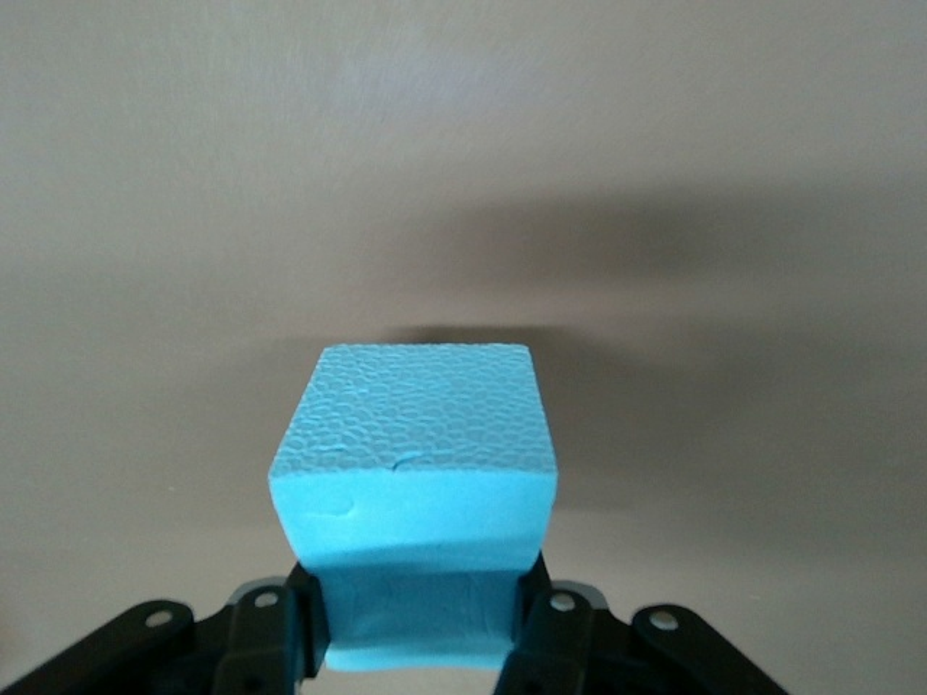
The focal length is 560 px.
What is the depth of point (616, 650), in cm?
10.7
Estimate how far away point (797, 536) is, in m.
0.230
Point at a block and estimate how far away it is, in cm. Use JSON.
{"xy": [413, 471], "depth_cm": 11.2}
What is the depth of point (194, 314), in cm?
22.1
